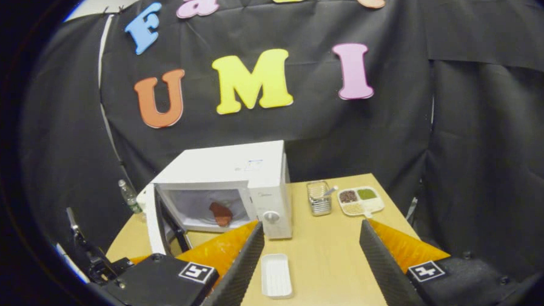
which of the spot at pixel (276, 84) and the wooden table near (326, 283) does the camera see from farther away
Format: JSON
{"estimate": "spot at pixel (276, 84)"}

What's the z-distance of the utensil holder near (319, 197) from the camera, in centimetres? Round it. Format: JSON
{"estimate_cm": 68}

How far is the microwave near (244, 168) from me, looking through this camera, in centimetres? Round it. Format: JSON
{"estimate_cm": 56}

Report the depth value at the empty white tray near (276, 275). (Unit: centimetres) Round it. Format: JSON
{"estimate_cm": 43}

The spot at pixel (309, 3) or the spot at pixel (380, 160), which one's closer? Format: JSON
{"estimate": "spot at pixel (309, 3)"}

